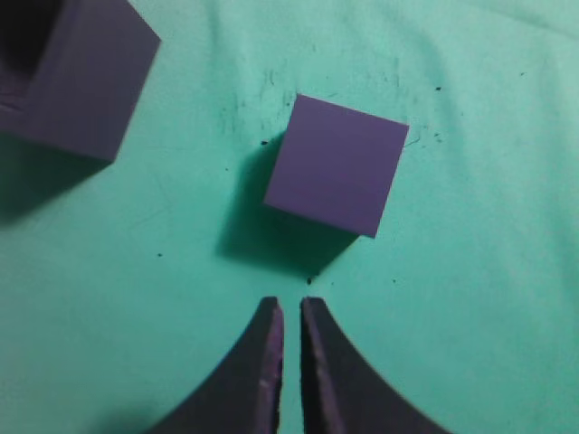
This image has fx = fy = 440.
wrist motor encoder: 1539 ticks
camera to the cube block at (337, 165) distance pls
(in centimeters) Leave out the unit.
21.1

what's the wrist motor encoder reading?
1539 ticks

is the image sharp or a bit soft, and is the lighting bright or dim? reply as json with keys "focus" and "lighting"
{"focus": "a bit soft", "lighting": "dim"}

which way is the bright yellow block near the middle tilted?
the block near the middle isn't yellow, it's dark purple, and its top edge slopes down to the right.

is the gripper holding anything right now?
no, it doesn't look like the gripper is holding anything.

